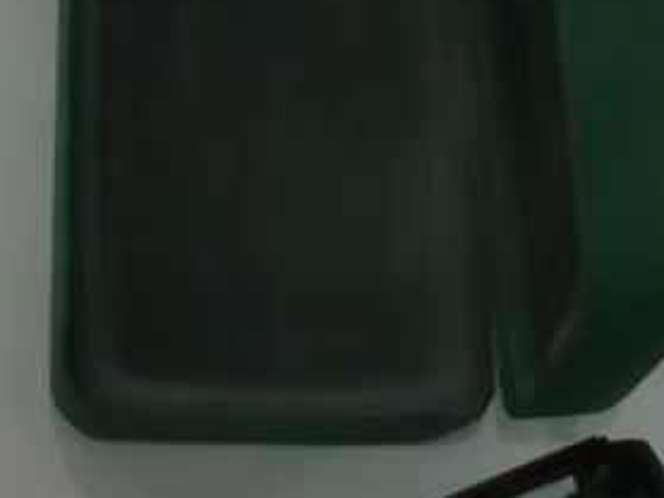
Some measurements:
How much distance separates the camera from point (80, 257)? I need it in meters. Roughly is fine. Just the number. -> 0.23
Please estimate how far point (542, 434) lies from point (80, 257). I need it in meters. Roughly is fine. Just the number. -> 0.09
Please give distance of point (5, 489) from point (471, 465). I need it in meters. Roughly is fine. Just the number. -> 0.08
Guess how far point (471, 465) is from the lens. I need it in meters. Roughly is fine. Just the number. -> 0.25
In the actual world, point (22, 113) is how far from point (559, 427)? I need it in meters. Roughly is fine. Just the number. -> 0.11
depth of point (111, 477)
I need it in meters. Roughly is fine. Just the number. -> 0.23
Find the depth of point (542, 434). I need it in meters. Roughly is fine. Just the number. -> 0.26
